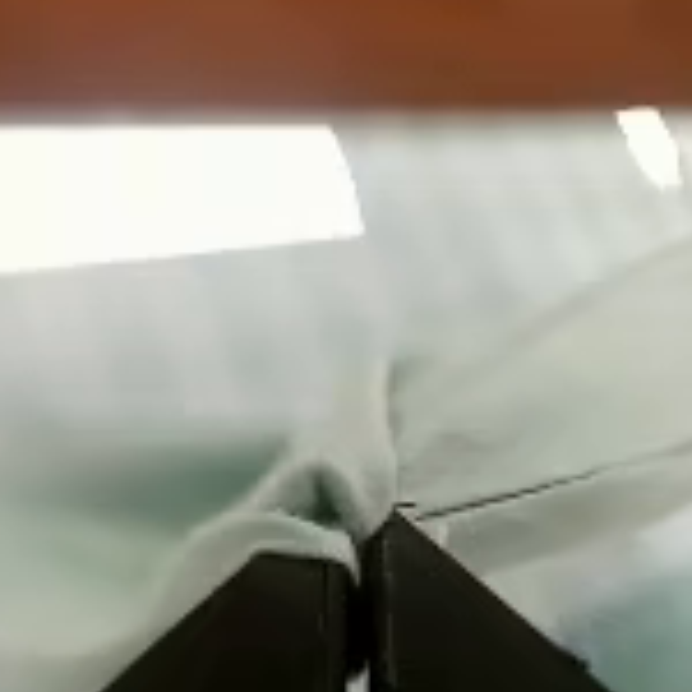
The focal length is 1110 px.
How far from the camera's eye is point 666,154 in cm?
104.6

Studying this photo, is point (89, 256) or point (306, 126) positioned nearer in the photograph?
point (89, 256)

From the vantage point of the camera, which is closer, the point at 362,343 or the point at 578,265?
the point at 362,343

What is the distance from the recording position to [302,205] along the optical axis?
765 mm

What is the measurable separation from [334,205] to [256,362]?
0.486 ft

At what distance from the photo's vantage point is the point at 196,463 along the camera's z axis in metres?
0.643

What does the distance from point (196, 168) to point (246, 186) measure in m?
0.037

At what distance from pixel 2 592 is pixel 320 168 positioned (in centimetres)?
37.3

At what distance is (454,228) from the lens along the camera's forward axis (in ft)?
2.752

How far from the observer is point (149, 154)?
2.334 ft

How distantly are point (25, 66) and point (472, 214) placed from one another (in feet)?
1.123

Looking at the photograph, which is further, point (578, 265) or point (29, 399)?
point (578, 265)

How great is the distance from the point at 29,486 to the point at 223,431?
0.398 feet

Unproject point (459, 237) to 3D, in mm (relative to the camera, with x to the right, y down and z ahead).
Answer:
(85, -82, 837)

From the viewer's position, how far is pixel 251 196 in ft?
2.443

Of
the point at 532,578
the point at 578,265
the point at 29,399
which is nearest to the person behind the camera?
the point at 29,399

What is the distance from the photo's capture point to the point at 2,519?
0.576 meters

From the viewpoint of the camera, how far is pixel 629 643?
2.413ft

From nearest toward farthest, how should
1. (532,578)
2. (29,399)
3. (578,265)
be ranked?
(29,399), (532,578), (578,265)

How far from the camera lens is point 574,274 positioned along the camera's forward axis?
89.1cm

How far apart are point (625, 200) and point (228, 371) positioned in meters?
0.455

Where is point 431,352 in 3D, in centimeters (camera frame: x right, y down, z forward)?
(5.9, 0.5, 77.2)

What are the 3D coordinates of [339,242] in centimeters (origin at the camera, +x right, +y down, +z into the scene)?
(-0.5, -7.2, 77.1)
